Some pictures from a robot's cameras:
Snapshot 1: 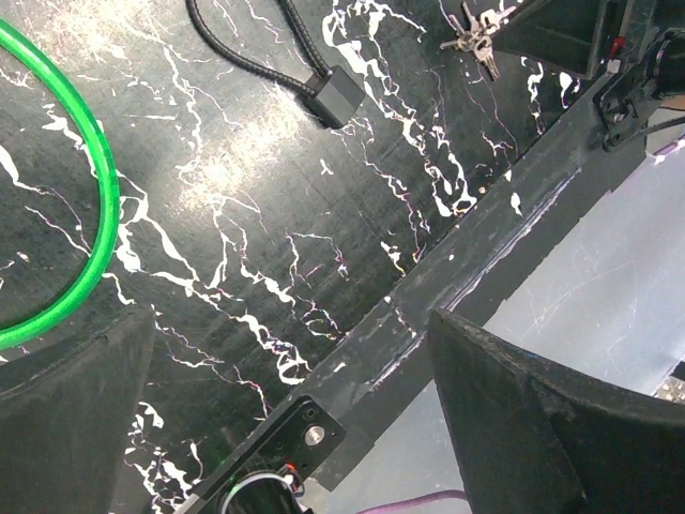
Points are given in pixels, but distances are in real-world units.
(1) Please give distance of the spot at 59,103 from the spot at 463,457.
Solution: approx. 28.2 cm
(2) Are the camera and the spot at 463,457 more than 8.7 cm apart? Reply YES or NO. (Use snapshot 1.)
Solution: YES
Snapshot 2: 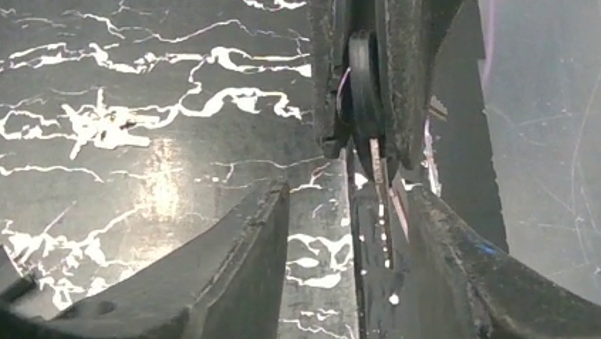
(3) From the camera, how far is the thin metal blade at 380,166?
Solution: approx. 14.4 cm
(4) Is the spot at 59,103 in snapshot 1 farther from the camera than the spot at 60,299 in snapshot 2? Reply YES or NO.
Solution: NO
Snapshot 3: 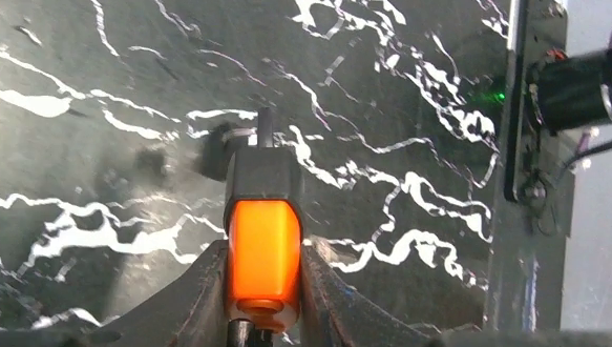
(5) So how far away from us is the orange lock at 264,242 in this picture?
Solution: approx. 11.0 cm
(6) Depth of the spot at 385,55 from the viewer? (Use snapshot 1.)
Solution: approx. 36.2 cm
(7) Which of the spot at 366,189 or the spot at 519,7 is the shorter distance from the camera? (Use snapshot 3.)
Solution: the spot at 366,189
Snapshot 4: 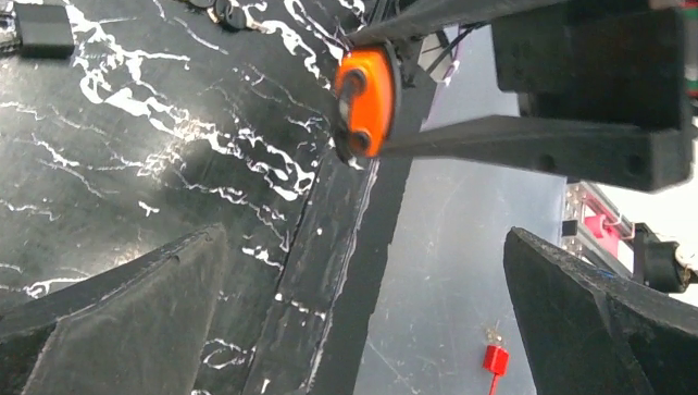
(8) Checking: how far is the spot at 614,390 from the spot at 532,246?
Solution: approx. 4.7 cm
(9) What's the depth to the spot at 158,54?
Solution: approx. 39.3 cm
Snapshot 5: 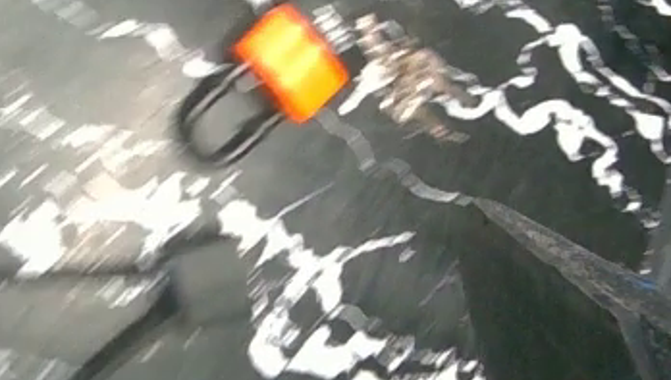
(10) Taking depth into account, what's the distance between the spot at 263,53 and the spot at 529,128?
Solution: approx. 16.6 cm
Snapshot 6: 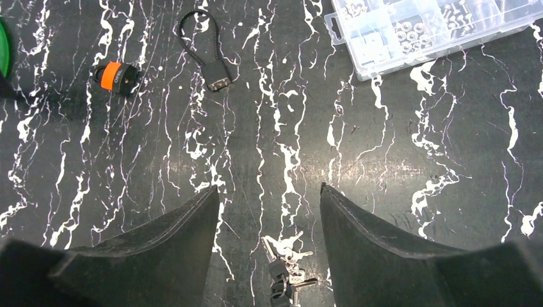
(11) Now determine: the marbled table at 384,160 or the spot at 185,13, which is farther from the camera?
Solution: the spot at 185,13
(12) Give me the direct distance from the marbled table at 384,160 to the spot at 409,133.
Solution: approx. 4.3 cm
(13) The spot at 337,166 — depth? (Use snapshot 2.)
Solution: approx. 49.7 cm
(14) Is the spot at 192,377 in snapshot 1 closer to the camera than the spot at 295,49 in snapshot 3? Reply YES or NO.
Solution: NO
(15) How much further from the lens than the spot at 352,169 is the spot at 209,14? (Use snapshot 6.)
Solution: approx. 7.6 cm
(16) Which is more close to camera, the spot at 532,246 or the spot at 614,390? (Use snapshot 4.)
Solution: the spot at 614,390
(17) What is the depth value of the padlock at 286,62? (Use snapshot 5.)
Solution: approx. 33.0 cm
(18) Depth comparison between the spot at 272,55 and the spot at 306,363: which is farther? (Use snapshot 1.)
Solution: the spot at 306,363
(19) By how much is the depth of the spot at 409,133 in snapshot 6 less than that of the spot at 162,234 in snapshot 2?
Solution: 14.7 cm
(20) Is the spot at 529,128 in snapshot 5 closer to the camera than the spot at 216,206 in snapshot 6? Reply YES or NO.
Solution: NO
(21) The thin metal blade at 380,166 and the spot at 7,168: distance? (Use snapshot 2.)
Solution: approx. 41.8 cm
